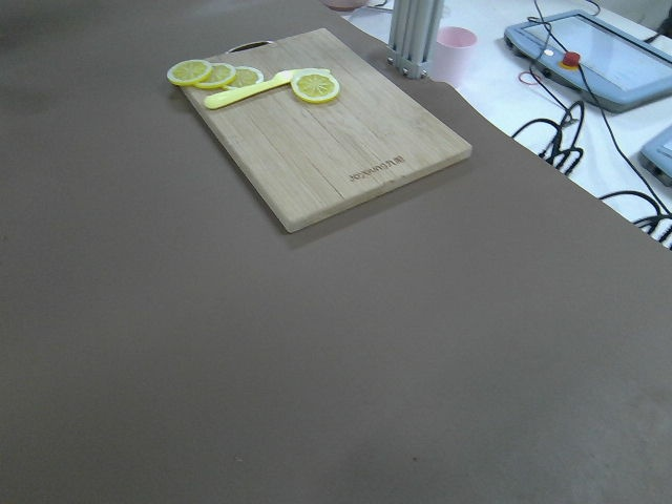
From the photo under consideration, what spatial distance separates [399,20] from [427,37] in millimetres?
50

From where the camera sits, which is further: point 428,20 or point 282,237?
point 428,20

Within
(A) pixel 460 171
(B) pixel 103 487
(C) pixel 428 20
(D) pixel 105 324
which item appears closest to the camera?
(B) pixel 103 487

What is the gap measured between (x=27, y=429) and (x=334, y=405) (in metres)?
0.22

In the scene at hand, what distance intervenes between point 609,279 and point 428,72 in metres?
0.36

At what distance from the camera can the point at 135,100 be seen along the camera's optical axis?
616mm

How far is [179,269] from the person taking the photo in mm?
445

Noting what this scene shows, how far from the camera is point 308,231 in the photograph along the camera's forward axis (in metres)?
0.48

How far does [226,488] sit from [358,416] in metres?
0.10

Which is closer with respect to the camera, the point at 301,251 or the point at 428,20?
the point at 301,251

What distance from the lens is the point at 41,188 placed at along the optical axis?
0.51m

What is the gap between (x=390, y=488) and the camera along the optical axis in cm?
33.1

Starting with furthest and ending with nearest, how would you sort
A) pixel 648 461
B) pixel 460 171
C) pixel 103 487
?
pixel 460 171 > pixel 648 461 > pixel 103 487

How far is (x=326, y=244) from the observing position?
471 mm

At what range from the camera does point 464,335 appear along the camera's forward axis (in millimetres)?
411

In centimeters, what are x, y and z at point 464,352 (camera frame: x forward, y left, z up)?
(40.0, -10.5, -8.4)

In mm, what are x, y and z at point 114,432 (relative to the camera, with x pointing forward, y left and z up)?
(348, 160, -131)

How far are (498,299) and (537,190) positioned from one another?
0.16 metres

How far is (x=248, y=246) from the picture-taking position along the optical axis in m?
0.47

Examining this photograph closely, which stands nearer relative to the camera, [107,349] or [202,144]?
[107,349]

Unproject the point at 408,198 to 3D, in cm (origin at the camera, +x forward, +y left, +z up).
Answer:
(51.6, -7.6, 5.5)

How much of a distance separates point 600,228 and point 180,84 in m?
0.51

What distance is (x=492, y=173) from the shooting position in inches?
21.52
